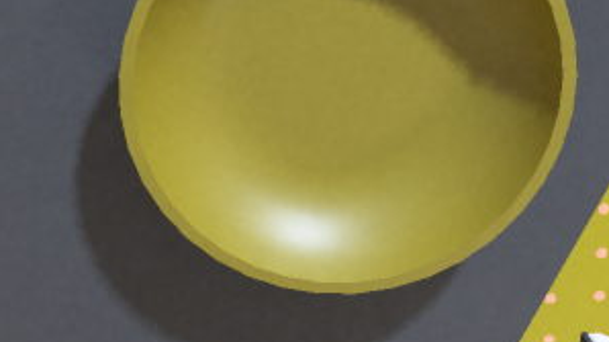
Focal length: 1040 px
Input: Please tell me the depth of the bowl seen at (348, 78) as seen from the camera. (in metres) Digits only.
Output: 0.25
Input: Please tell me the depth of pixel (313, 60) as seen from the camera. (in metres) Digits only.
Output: 0.25
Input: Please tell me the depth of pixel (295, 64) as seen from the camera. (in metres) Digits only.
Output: 0.25
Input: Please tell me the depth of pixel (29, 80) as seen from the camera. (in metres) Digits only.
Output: 0.25
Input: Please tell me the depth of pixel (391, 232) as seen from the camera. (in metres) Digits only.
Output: 0.26
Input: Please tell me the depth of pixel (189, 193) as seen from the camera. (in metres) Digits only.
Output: 0.25
